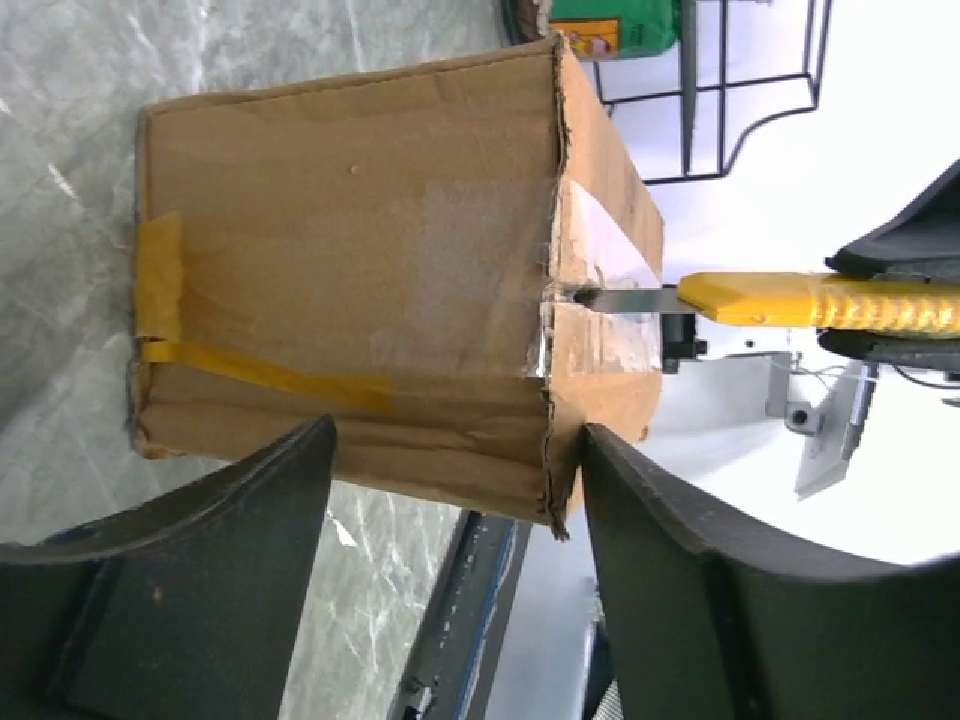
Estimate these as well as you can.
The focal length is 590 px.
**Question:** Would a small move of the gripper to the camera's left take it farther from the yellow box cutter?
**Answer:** Yes.

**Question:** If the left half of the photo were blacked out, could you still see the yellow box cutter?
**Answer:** Yes.

